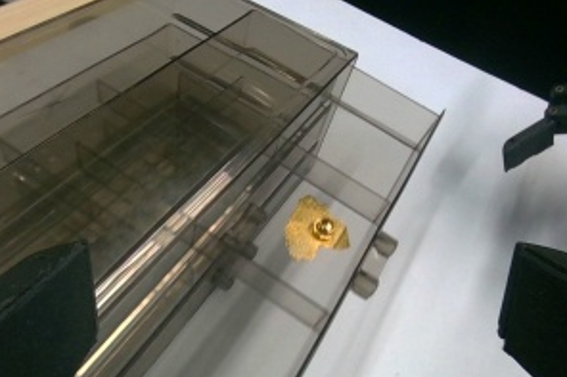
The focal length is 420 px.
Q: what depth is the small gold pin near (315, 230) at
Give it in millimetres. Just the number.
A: 198
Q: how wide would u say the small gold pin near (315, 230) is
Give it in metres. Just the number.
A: 0.027
